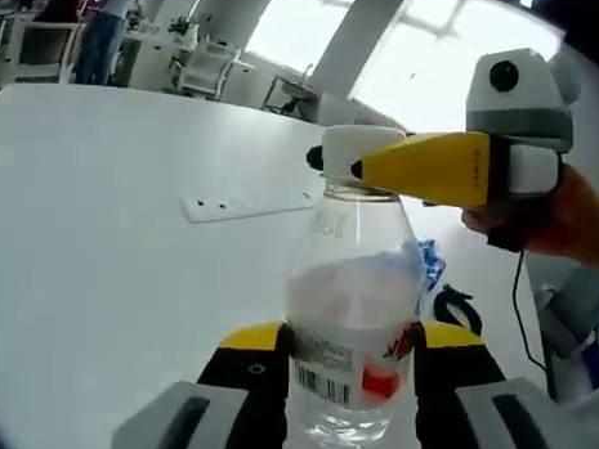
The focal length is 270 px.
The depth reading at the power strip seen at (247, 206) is 42.0 centimeters.
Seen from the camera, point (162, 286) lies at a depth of 23.7 centimeters.
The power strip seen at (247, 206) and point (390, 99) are 260.5 centimeters apart.
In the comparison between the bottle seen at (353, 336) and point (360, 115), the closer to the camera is the bottle seen at (353, 336).
